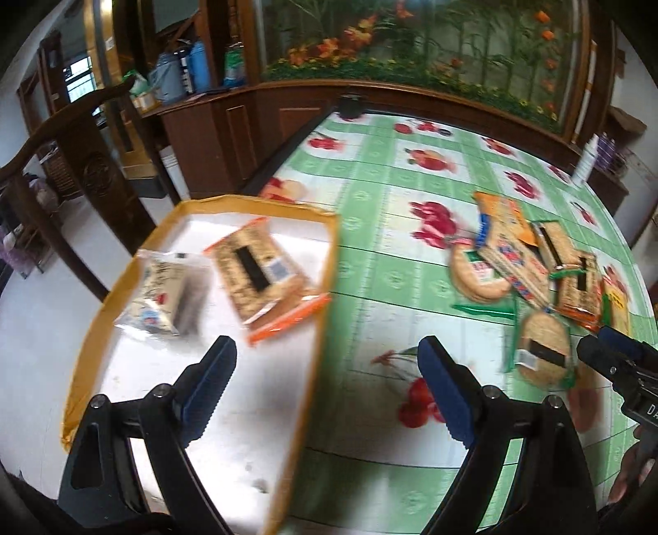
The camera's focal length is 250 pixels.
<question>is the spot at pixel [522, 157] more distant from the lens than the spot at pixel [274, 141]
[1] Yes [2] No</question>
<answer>2</answer>
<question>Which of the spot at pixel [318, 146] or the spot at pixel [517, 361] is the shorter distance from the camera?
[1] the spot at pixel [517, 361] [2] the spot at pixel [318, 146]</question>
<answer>1</answer>
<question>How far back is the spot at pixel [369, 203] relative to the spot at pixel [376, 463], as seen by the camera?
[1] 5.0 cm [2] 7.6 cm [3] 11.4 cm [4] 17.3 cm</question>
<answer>4</answer>
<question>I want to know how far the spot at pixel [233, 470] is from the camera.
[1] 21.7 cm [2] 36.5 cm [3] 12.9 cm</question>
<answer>3</answer>
